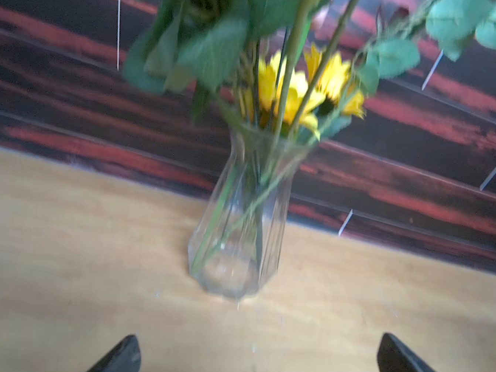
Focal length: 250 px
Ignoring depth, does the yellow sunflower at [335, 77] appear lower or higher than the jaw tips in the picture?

higher

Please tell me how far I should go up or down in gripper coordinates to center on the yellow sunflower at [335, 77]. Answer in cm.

up 8.4

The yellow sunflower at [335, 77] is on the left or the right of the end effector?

right

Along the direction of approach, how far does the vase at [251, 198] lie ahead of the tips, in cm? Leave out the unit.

14.9

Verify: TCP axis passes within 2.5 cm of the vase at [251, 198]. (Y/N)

Y

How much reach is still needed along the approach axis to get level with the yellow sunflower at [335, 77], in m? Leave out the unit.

0.178

